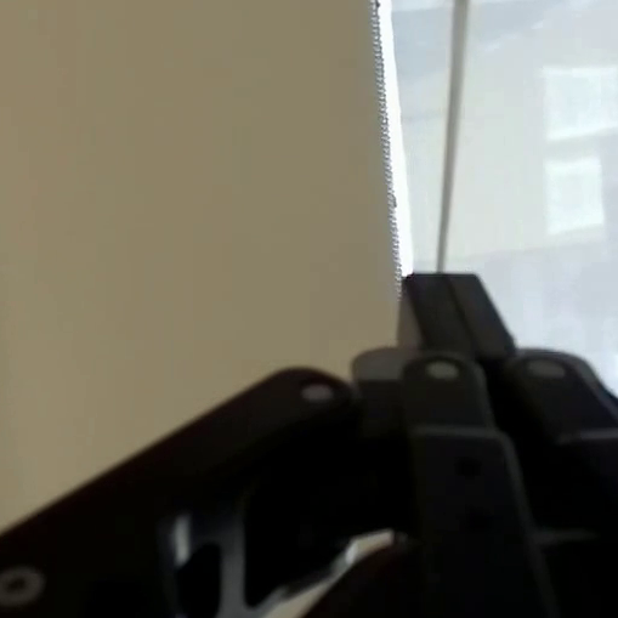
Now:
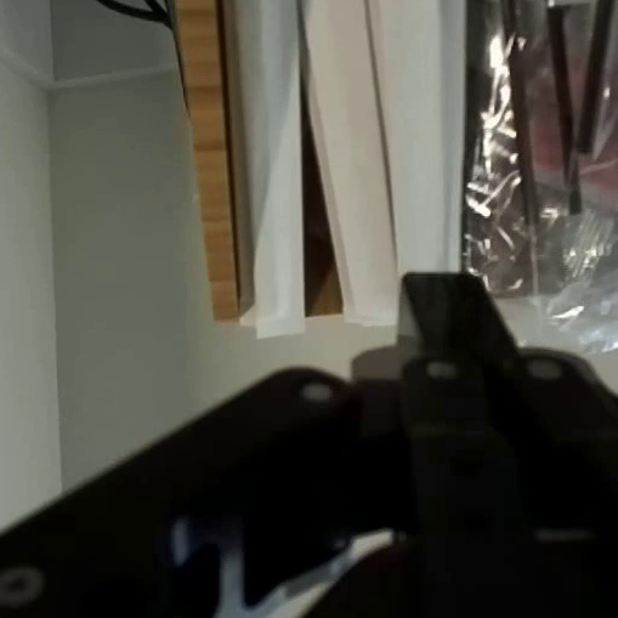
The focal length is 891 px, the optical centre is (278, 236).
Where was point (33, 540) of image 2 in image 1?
on the gripper
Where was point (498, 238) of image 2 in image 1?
out of view
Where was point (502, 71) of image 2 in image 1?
out of view
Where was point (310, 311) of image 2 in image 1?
out of view
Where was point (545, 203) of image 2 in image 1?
out of view
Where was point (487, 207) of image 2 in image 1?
out of view
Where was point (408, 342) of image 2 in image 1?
on the gripper
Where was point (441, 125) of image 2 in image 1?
out of view
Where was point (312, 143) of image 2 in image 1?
out of view
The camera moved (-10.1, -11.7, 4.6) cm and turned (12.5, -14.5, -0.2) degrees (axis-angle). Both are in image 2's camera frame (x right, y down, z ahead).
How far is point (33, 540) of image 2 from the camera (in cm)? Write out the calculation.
In image 1: it moves with the camera, so can't triangulate
Depth by eye ~ 9.0 cm
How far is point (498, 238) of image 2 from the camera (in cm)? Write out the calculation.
In image 1: out of view, so can't triangulate
Depth by eye ~ 25.2 cm
